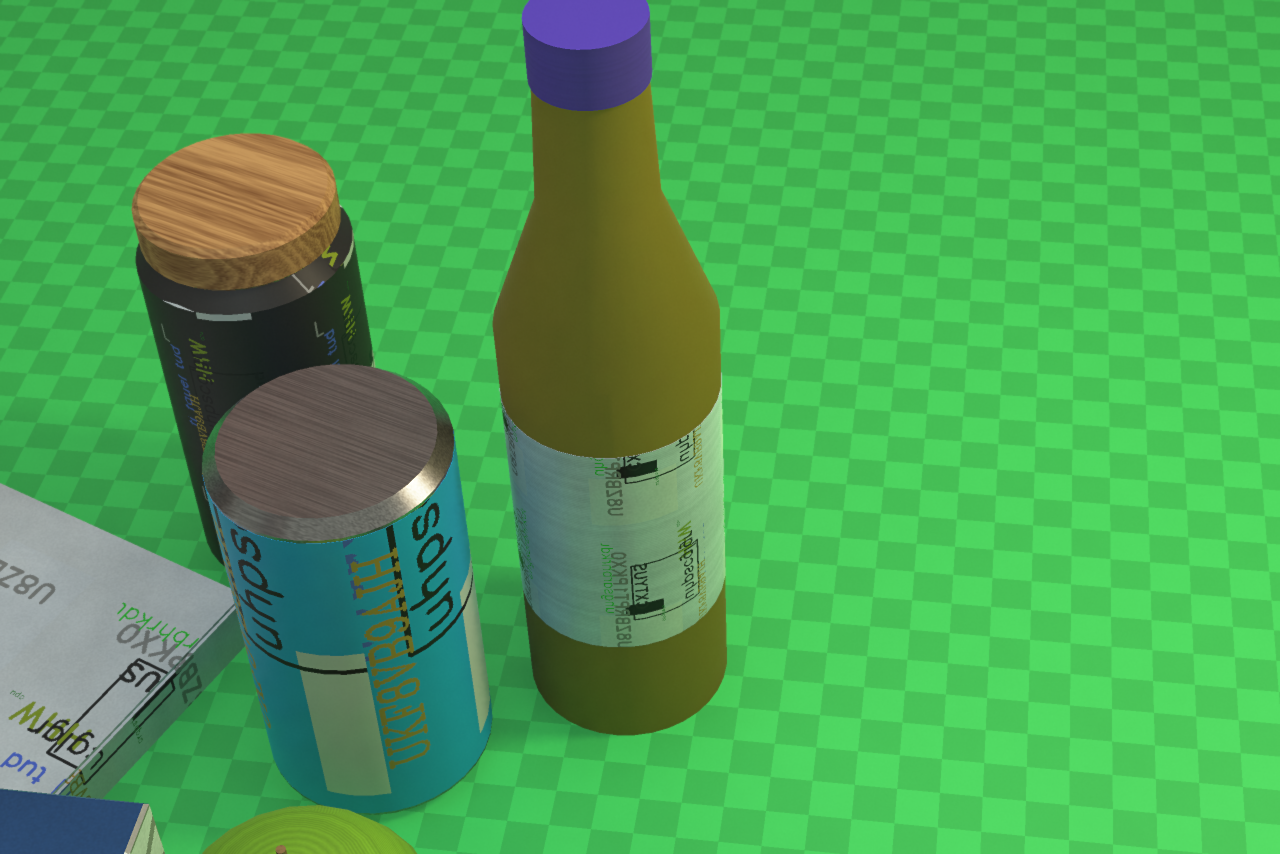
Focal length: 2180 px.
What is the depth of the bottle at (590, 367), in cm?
57.0
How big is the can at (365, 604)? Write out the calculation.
Actual size ≈ 13.3 cm
Opposite edges: (306, 368), (416, 806)
Apparent size = √((416 − 306)² + (806 − 368)²) = 452 px
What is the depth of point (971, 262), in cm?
79.9
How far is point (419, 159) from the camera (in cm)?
85.9
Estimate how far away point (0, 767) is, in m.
0.623
